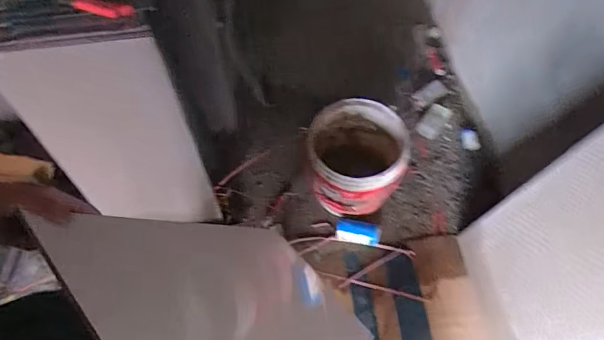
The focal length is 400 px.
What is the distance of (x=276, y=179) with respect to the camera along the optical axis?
71.45 inches

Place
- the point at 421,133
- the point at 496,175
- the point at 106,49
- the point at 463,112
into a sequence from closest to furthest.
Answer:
1. the point at 106,49
2. the point at 496,175
3. the point at 421,133
4. the point at 463,112

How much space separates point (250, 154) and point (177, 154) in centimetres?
66.9

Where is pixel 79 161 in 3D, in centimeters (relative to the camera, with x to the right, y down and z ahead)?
(-61.6, -2.4, 111.8)

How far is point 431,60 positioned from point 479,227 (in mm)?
1305

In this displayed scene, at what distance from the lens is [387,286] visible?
4.751 feet

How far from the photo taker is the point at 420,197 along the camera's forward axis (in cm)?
166.3

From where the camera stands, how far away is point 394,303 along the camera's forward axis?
1.417 meters

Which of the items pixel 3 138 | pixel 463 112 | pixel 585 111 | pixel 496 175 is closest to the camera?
pixel 585 111

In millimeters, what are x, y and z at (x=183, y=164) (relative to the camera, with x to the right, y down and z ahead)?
(-344, -17, 1167)

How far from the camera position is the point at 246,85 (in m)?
1.649

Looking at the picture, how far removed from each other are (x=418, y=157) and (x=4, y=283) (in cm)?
163.4

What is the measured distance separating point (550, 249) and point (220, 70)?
1247mm

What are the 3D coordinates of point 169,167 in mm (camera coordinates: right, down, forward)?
(-383, -7, 1161)

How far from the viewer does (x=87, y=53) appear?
963mm

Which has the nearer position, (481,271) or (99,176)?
(99,176)

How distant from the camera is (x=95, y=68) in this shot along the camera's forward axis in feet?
3.207

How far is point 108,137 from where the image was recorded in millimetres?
1085

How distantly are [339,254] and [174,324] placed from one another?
683mm

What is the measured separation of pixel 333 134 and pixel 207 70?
1.880 ft

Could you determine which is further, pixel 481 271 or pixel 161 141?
pixel 481 271

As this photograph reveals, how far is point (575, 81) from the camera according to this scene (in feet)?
5.940

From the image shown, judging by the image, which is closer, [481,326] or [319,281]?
[481,326]
